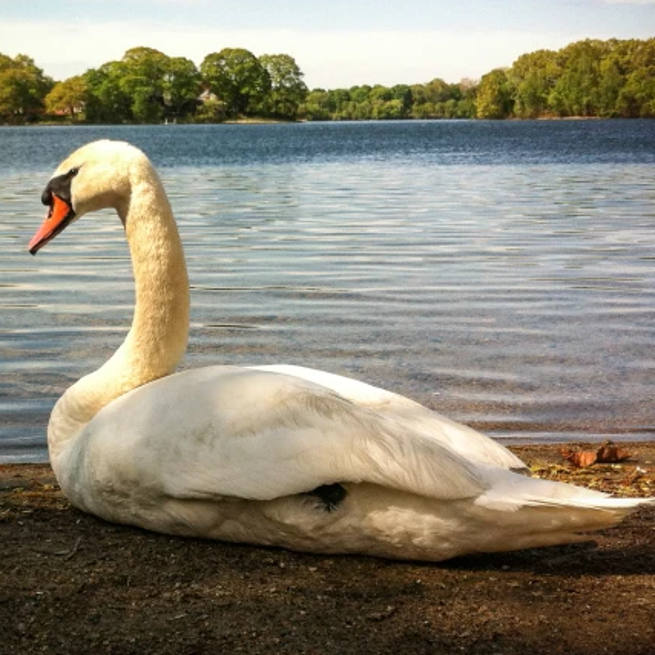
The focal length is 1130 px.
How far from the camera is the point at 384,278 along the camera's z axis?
14.8m

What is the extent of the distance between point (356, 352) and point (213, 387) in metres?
5.54

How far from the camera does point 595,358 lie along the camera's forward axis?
1003cm

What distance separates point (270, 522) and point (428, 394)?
13.5 feet

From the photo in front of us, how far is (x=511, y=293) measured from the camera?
1369 cm

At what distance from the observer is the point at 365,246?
18.8 metres

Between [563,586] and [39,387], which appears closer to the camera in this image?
[563,586]

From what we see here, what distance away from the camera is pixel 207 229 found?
74.5 feet

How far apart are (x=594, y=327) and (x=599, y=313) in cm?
86

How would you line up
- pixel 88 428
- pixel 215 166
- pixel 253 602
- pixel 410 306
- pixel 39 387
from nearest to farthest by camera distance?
pixel 253 602, pixel 88 428, pixel 39 387, pixel 410 306, pixel 215 166

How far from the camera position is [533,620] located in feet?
13.3

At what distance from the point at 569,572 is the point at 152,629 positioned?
1.75 metres

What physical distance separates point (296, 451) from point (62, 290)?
1011cm

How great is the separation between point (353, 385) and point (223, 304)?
7.97 m

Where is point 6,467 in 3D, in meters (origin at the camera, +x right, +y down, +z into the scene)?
(-1.87, 0.82, 6.53)

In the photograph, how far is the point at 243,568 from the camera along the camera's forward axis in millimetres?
4552

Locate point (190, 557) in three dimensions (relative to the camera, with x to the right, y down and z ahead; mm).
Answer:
(-566, 953, 4674)

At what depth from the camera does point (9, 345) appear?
33.9 ft

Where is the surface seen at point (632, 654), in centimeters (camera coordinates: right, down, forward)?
(100, 108, 379)

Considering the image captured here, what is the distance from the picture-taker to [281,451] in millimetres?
4296

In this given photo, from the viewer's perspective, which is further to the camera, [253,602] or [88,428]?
[88,428]

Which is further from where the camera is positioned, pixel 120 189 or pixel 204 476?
pixel 120 189

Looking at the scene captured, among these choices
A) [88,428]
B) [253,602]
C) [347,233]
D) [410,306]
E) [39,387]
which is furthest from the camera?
[347,233]
